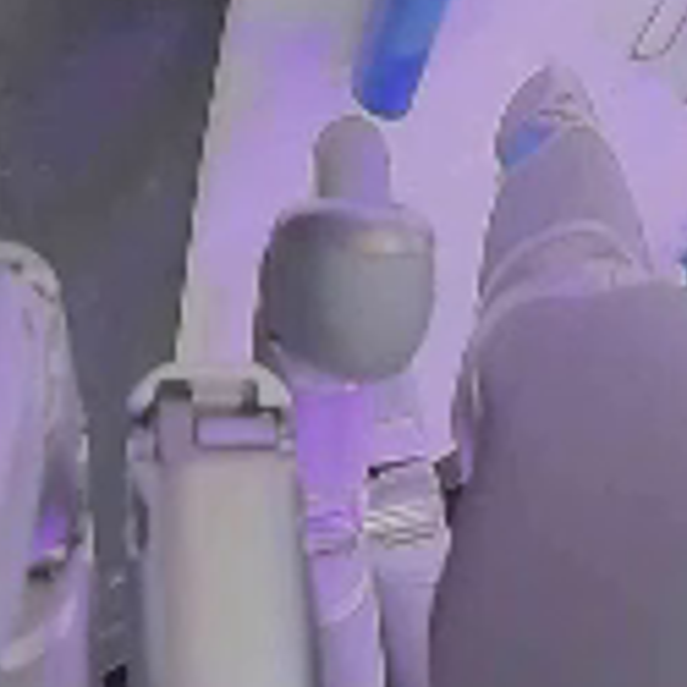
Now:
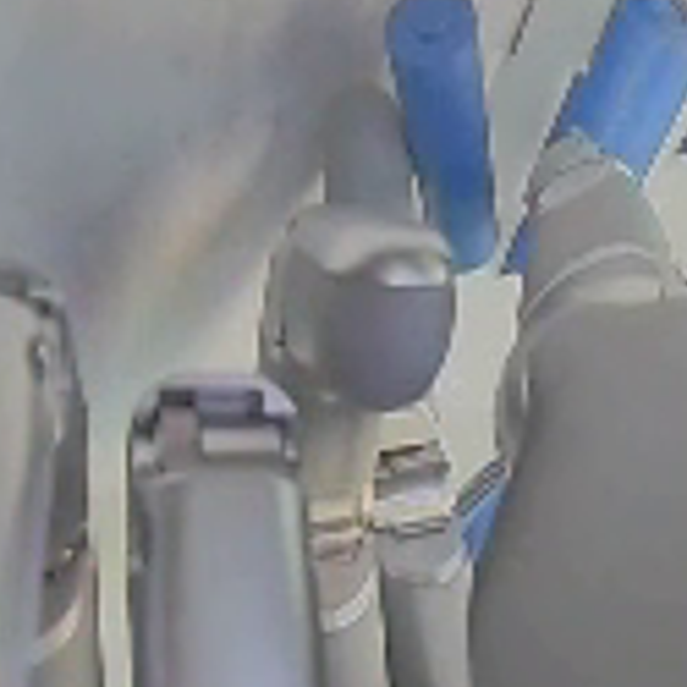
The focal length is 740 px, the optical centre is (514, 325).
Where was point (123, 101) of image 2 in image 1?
out of view
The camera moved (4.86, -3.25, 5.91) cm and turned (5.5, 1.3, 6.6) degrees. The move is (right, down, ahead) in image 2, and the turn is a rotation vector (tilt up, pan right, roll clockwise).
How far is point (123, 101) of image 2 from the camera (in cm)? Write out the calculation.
In image 1: out of view, so can't triangulate
Depth by eye ≈ 9.6 cm
